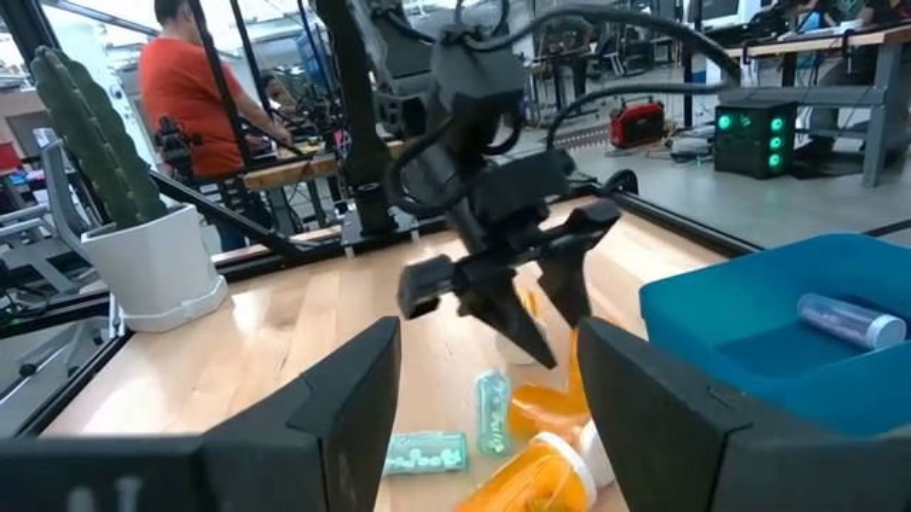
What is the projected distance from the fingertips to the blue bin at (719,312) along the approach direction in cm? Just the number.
23.1
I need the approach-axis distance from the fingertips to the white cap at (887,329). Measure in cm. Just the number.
18.2
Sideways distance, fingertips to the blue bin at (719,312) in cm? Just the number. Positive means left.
-20.1
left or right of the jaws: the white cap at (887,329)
right
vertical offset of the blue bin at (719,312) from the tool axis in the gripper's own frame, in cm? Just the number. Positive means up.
-11.5
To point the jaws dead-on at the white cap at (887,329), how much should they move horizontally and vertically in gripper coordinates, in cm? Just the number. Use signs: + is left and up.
[-28.8, -10.2]
